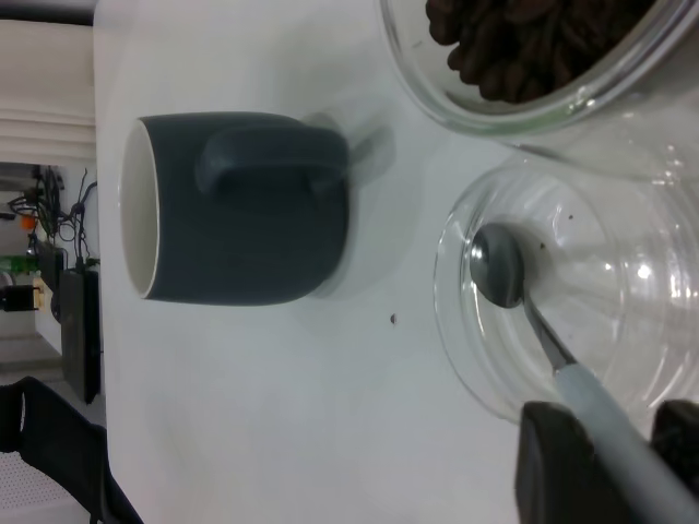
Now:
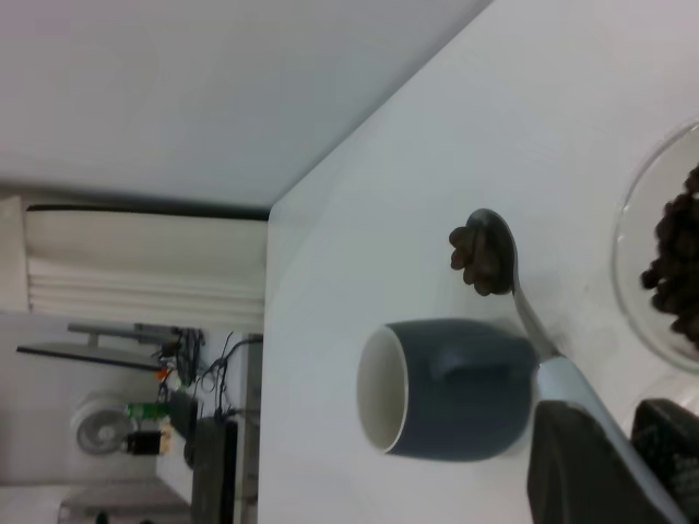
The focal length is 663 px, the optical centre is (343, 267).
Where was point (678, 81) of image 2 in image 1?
out of view
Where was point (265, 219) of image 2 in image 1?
[90, 24]
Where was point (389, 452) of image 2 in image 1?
[148, 297]
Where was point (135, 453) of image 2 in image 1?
[8, 309]
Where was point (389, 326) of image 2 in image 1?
[142, 120]
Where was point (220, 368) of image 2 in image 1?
[77, 214]
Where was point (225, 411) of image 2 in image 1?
[85, 260]
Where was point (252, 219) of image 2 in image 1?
[78, 24]
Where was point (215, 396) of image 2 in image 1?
[75, 245]
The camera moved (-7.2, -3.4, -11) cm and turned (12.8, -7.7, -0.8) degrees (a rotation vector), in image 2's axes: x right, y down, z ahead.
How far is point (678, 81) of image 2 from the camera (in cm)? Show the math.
Same point in image 1: out of view, so can't triangulate
Depth ≈ 32.6 cm
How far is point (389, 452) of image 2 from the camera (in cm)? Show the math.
Same point in image 1: (148, 297)
Lens distortion: small
Without the rotation = (148, 297) rotated by (-12.8, 7.7, 0.8) degrees = (236, 444)
Shift in x = 236 - 389 = -153 px
Pixels from centre = 236 - 343 = -107 px
Depth = (focal length · move right - pixels from centre · move ahead) / shift = (663 · (-7.2) - (-107) · (-11)) / (-153) = (-4773.6 - 1177) / (-153) = -5950.6 / (-153) = 38.9 cm
